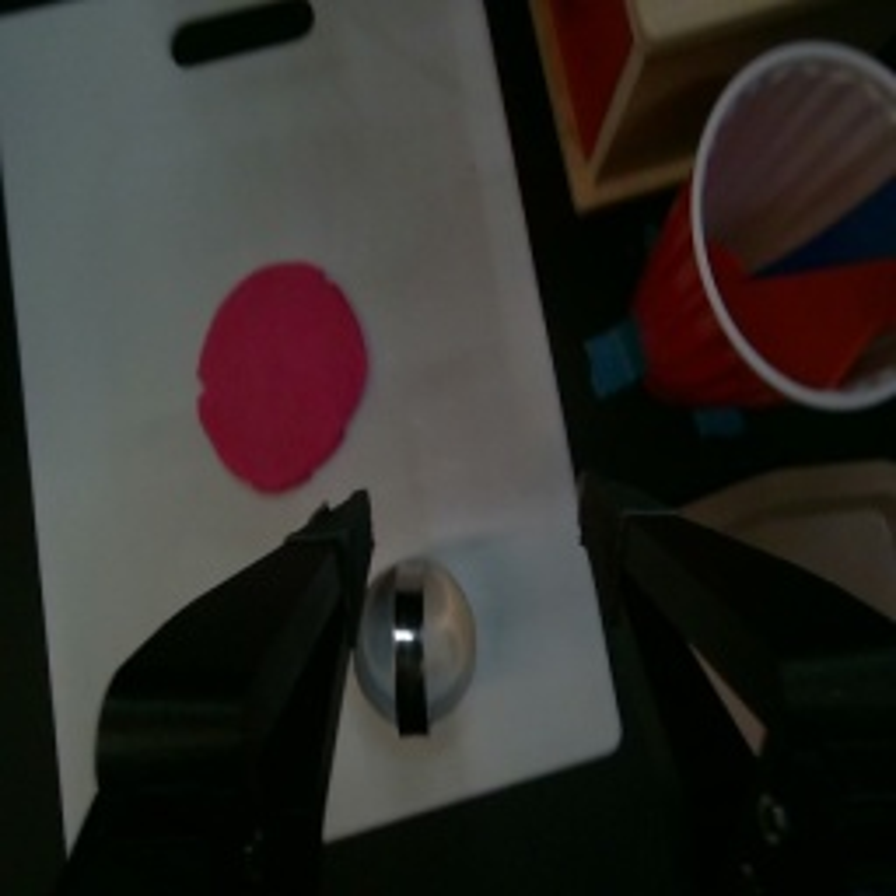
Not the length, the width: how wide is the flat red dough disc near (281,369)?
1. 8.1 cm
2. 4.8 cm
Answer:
1.
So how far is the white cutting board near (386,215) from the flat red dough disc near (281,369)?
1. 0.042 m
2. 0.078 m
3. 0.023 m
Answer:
2.
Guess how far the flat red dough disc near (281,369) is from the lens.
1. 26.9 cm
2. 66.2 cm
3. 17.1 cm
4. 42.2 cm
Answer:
1.
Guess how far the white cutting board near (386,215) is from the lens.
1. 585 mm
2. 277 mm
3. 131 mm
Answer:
2.
